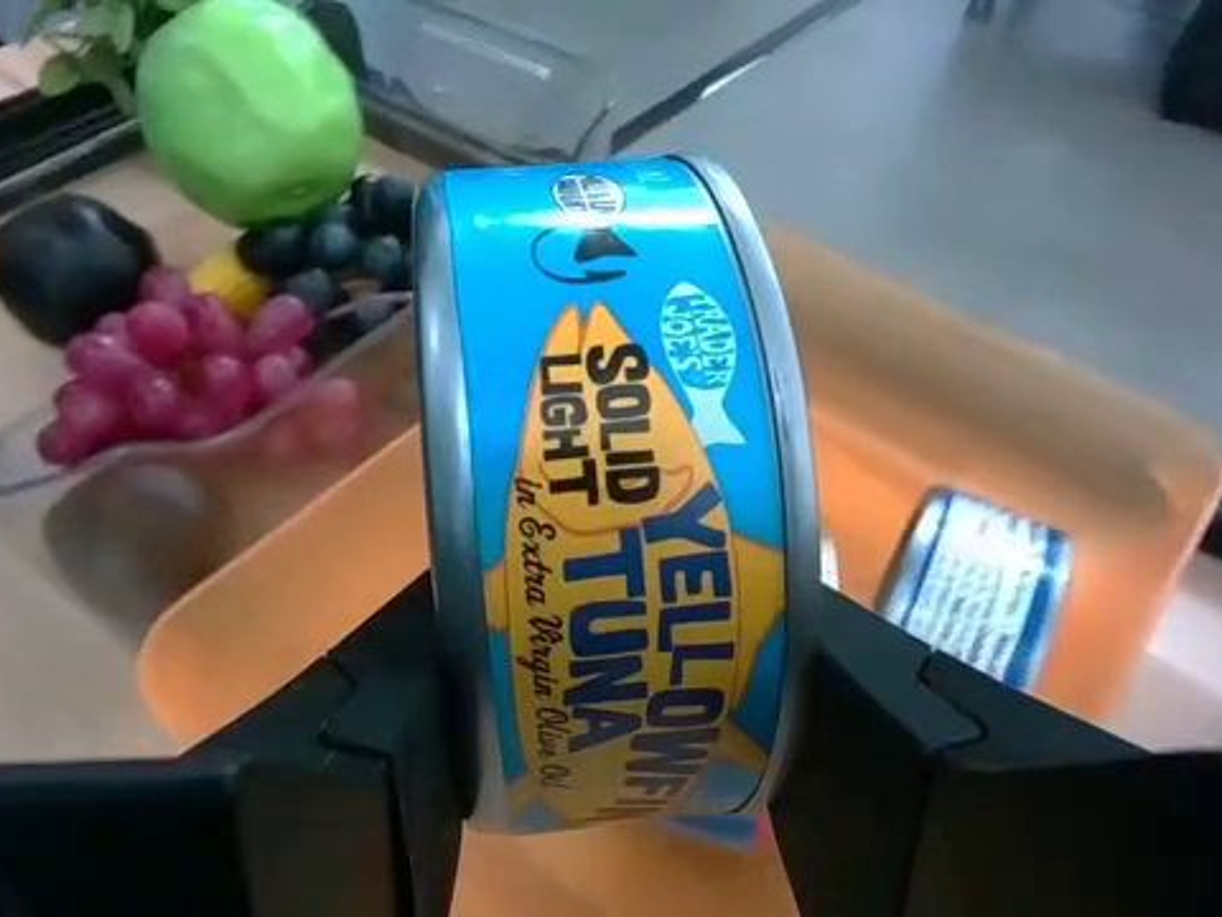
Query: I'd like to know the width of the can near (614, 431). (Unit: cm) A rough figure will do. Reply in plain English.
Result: To fit around the can near (614, 431), the fingers should spread 3 cm.
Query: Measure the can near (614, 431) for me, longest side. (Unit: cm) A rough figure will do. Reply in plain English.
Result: A ruler laid along the can near (614, 431) would read about 7 cm.
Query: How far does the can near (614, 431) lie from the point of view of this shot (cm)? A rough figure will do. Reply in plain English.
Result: Along the camera's viewing axis, the can near (614, 431) is 7 cm out.
